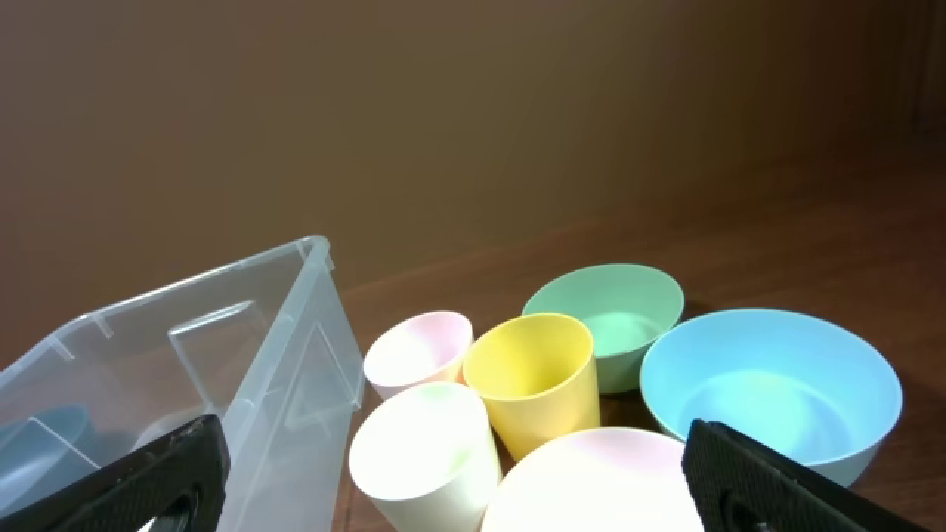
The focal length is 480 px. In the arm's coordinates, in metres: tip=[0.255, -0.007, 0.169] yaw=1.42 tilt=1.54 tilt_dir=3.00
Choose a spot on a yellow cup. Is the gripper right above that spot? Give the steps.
Yellow cup: pixel (529, 374)
Where the gripper would land: below the picture
Gap right in the picture ≈ -0.003 m
Gap up in the picture ≈ 0.184 m
Picture right, in the arm's axes = (cos(yaw), sin(yaw)) = (cos(1.42), sin(1.42)) = (0.150, 0.989)
Picture up, in the arm's axes = (-sin(yaw), cos(yaw)) = (-0.989, 0.150)
Move = gap right × picture right + gap up × picture up = -0.003 × (0.150, 0.989) + 0.184 × (-0.989, 0.150) = (-0.182, 0.025) m
Target = tip + move = (0.255, -0.007) + (-0.182, 0.025) = (0.073, 0.018) m
Distance to move = √((-0.182)² + 0.025²) = 0.184 m
Lined up (within 0.02 m)? 0.184 ≥ 0.02, so no
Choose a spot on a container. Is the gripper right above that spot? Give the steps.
Container: pixel (231, 346)
Where the gripper would land: below the picture
Gap right in the picture ≈ -0.274 m
Gap up in the picture ≈ 0.297 m
Picture right, in the arm's axes = (cos(yaw), sin(yaw)) = (cos(1.42), sin(1.42)) = (0.150, 0.989)
Picture up, in the arm's axes = (-sin(yaw), cos(yaw)) = (-0.989, 0.150)
Move = gap right × picture right + gap up × picture up = -0.274 × (0.150, 0.989) + 0.297 × (-0.989, 0.150) = (-0.335, -0.226) m
Target = tip + move = (0.255, -0.007) + (-0.335, -0.226) = (-0.080, -0.233) m
Distance to move = √((-0.335)² + (-0.226)²) = 0.404 m
Lined up (within 0.02 m)? 0.404 ≥ 0.02, so no
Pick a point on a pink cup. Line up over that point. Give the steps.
Pink cup: pixel (416, 355)
Where the gripper would land: below the picture
Gap right in the picture ≈ -0.082 m
Gap up in the picture ≈ 0.218 m
Picture right, in the arm's axes = (cos(yaw), sin(yaw)) = (cos(1.42), sin(1.42)) = (0.150, 0.989)
Picture up, in the arm's axes = (-sin(yaw), cos(yaw)) = (-0.989, 0.150)
Move = gap right × picture right + gap up × picture up = -0.082 × (0.150, 0.989) + 0.218 × (-0.989, 0.150) = (-0.228, -0.048) m
Target = tip + move = (0.255, -0.007) + (-0.228, -0.048) = (0.027, -0.055) m
Distance to move = √((-0.228)² + (-0.048)²) = 0.233 m
Lined up before the move (within 0.02 m)? 0.233 ≥ 0.02, so no
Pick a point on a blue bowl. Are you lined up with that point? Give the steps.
Blue bowl: pixel (763, 370)
Where the gripper would land: below the picture
Gap right in the picture ≈ 0.143 m
Gap up in the picture ≈ 0.177 m
Picture right, in the arm's axes = (cos(yaw), sin(yaw)) = (cos(1.42), sin(1.42)) = (0.150, 0.989)
Picture up, in the arm's axes = (-sin(yaw), cos(yaw)) = (-0.989, 0.150)
Move = gap right × picture right + gap up × picture up = 0.143 × (0.150, 0.989) + 0.177 × (-0.989, 0.150) = (-0.154, 0.168) m
Target = tip + move = (0.255, -0.007) + (-0.154, 0.168) = (0.101, 0.161) m
Distance to move = √((-0.154)² + 0.168²) = 0.228 m
Lined up (within 0.02 m)? 0.228 ≥ 0.02, so no
